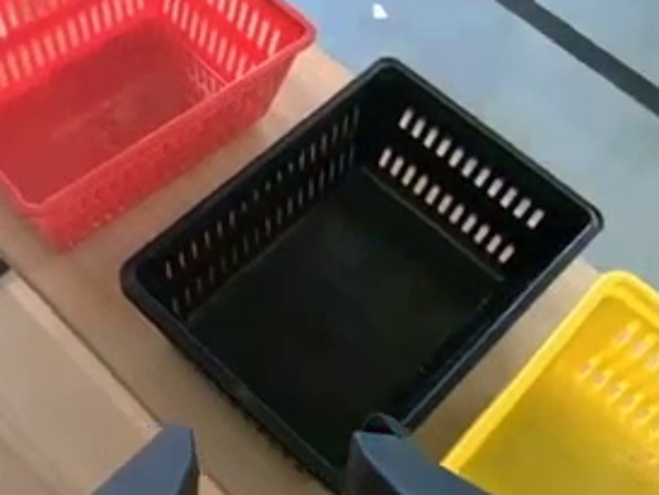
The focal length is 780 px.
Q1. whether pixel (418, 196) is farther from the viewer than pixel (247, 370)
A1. yes

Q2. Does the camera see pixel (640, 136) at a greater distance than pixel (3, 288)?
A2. yes

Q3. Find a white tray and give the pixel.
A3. No white tray in view, so I can't say.

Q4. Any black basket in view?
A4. yes

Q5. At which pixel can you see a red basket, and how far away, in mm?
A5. (100, 54), 411 mm

